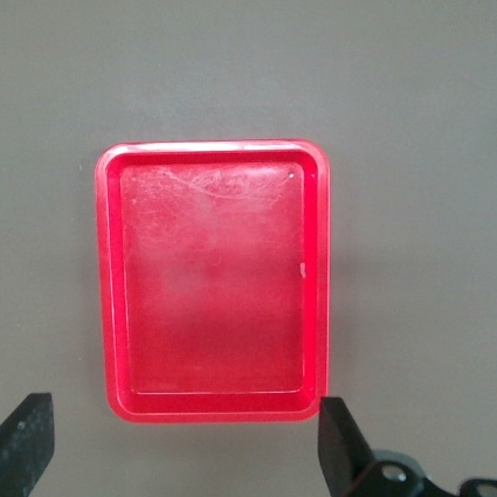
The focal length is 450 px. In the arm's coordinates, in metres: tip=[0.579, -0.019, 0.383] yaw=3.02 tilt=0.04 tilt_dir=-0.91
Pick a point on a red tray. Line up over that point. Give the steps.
Red tray: at (211, 282)
Going straight down, the gripper lands at: (216, 261)
Error right in the image ≈ -0.008 m
Error up in the image ≈ -0.025 m
Image right, in the arm's axes = (cos(yaw), sin(yaw)) = (cos(3.02), sin(3.02)) = (-0.993, 0.121)
Image up, in the arm's axes = (-sin(yaw), cos(yaw)) = (-0.121, -0.993)
Move = error right × image right + error up × image up = -0.008 × (-0.993, 0.121) + (-0.025) × (-0.121, -0.993) = (0.011, 0.024) m
Target = tip + move = (0.579, -0.019) + (0.011, 0.024) = (0.590, 0.005) m
Length of the move = √(0.011² + 0.024²) = 0.026 m
Lined up before moving (within 0.02 m)? 0.026 ≥ 0.02, so no
